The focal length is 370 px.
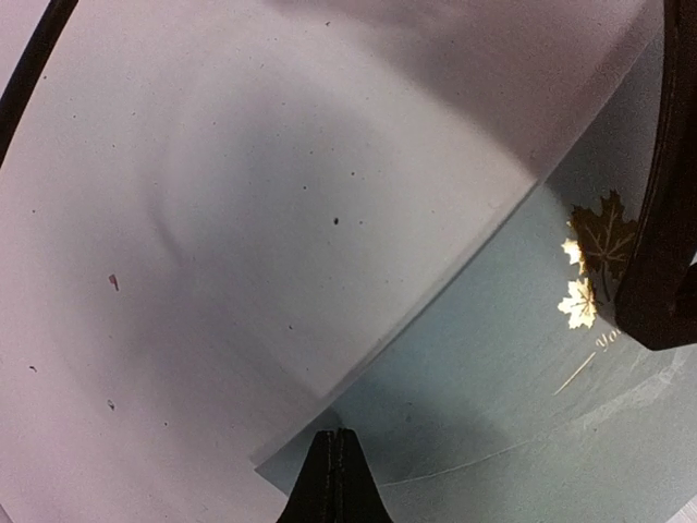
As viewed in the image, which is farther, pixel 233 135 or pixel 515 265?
pixel 233 135

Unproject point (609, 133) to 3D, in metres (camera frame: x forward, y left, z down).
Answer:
(0.071, -0.066, -0.030)

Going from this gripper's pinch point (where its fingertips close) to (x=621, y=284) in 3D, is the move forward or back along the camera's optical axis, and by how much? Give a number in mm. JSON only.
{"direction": "back", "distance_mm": 24}

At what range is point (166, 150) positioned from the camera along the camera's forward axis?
0.11m

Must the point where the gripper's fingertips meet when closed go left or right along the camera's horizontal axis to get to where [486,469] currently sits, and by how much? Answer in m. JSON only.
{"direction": "right", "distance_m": 0.040}

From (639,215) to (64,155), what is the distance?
20.2 centimetres

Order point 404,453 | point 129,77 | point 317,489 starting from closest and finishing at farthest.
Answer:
point 317,489 → point 404,453 → point 129,77

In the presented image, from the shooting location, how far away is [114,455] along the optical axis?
0.13m

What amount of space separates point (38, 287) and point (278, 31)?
0.16m

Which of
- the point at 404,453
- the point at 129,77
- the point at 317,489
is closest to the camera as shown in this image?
the point at 317,489

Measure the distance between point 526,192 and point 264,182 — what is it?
0.07m

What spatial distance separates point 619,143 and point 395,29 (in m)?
0.06

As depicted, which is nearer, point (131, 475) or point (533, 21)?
point (533, 21)

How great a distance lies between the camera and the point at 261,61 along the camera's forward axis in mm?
97

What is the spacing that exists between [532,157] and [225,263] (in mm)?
86

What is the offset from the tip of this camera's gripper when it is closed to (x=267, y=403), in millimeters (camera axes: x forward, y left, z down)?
(9, 21, -9)

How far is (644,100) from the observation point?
0.07 m

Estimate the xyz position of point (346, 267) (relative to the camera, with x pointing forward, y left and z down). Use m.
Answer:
(0.093, -0.002, 0.003)

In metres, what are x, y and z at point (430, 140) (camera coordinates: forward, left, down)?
(0.085, -0.022, -0.028)

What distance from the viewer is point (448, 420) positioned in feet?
0.28

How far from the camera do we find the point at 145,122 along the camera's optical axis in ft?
0.36

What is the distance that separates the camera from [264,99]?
9.7 centimetres

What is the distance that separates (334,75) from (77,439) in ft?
0.65

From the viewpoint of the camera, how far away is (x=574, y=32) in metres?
0.07

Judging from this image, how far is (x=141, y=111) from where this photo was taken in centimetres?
11.1

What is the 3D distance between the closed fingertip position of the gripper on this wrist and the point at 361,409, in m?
0.01

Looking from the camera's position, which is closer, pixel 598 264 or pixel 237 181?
pixel 598 264
